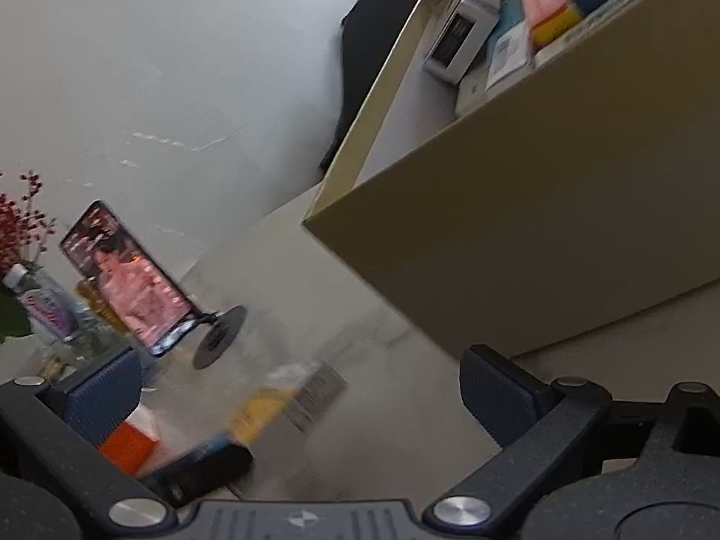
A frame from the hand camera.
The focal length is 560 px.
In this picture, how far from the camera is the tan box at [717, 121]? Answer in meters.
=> about 0.141 meters
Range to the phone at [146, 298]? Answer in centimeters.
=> about 55.6 centimeters
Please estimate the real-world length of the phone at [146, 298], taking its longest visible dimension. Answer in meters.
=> about 0.166 meters
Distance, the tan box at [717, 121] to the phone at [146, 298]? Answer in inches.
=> about 20.6 inches
